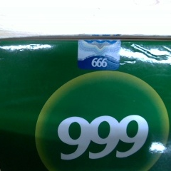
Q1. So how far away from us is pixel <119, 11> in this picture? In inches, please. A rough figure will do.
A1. 5in

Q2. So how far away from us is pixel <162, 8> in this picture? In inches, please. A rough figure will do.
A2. 5in

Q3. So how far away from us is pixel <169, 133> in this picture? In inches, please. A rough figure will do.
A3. 3in

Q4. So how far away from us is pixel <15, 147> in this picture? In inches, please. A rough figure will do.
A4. 3in

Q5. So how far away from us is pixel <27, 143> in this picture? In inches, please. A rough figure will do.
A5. 3in

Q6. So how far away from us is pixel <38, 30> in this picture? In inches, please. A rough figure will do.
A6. 5in

